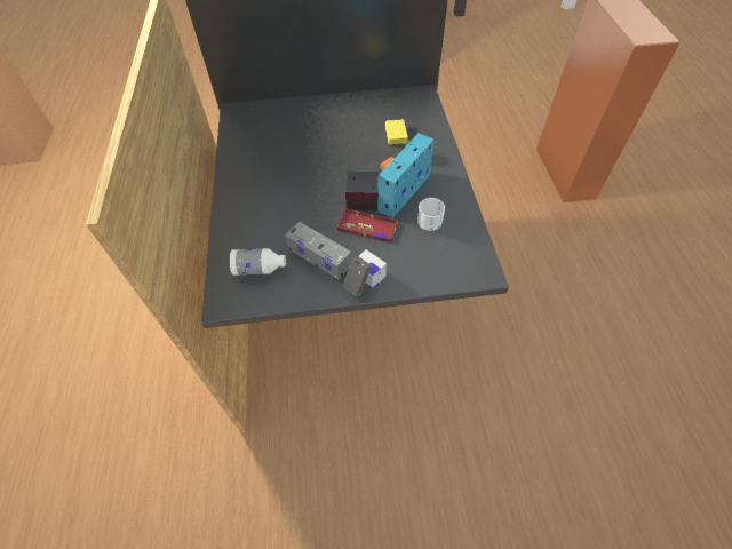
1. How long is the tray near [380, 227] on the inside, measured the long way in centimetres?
15.1cm
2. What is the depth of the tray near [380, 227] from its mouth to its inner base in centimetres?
1.1cm
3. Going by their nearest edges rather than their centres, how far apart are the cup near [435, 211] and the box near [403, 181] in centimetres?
5.8cm
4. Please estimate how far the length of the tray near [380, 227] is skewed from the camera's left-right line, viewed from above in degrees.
17°
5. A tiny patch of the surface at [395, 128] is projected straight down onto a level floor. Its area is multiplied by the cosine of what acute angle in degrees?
0°
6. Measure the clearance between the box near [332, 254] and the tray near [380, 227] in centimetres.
7.3cm
